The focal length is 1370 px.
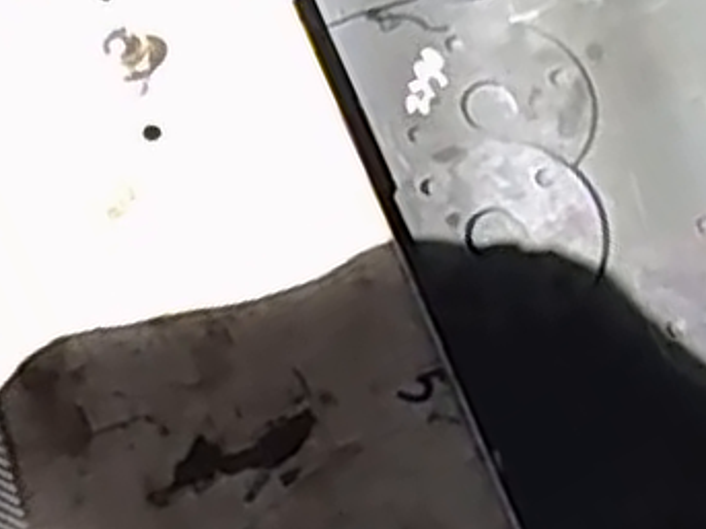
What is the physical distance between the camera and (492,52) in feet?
2.441

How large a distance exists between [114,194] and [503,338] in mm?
205

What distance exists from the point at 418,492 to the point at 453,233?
0.140m

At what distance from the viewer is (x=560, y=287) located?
2.261 feet

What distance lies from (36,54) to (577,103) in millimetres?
288

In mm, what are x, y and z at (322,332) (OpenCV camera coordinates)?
(-15, 33, 662)

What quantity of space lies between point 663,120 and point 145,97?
27.4cm

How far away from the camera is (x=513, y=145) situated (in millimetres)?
712

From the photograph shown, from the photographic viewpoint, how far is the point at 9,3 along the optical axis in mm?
732

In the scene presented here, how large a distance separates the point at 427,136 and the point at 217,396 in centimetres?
17.9

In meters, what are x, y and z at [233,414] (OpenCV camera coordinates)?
(-0.056, 0.070, 0.648)

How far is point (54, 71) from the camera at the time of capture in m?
0.718

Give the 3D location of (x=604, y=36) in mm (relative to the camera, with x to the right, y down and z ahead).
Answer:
(138, -125, 750)

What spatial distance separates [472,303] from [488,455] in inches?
3.24

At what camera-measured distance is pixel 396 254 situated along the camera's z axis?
0.678 meters

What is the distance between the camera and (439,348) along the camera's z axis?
0.659 metres

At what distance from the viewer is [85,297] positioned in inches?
26.31

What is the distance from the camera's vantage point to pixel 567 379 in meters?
0.669
